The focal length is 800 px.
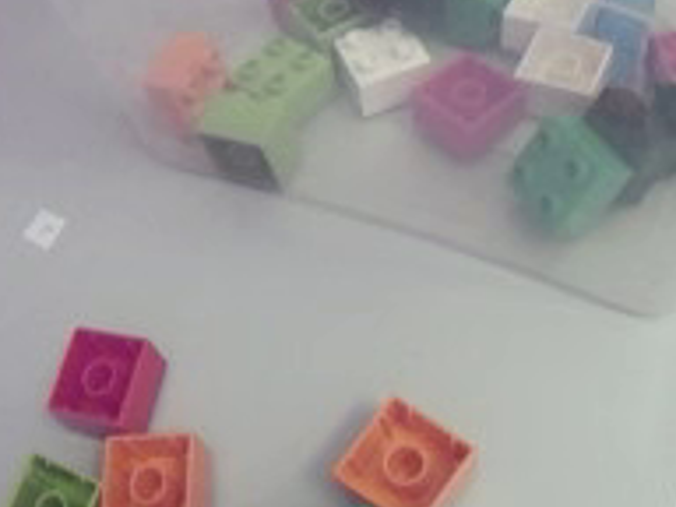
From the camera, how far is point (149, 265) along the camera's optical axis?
1.027ft

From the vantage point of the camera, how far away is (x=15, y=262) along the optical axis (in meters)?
0.329

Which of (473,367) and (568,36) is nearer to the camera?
(568,36)

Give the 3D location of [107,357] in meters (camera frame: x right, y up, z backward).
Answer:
(-0.083, -0.034, -0.276)

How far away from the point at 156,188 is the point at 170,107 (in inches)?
2.07

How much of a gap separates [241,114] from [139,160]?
3.64 inches

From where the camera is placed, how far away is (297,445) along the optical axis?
26.1 centimetres

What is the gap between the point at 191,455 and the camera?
241mm

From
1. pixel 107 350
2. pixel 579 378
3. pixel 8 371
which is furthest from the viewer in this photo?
pixel 8 371

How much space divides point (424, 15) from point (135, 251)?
0.583 feet

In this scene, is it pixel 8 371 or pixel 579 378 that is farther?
pixel 8 371

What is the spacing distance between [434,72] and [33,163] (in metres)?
0.232

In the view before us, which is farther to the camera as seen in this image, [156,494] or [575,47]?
[156,494]

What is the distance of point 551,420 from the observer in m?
0.249

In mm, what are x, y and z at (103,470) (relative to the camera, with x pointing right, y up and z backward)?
(-86, -72, -269)

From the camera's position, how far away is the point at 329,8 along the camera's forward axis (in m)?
0.198

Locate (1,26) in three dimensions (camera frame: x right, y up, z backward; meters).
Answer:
(-0.204, 0.133, -0.431)

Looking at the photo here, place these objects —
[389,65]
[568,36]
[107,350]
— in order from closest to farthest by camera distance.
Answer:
[568,36] < [389,65] < [107,350]

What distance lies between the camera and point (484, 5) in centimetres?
16.8

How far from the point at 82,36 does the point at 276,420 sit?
151 mm

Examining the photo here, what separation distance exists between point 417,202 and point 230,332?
8.2 centimetres

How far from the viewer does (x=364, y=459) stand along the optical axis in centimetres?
23.6

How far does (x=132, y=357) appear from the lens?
0.895ft
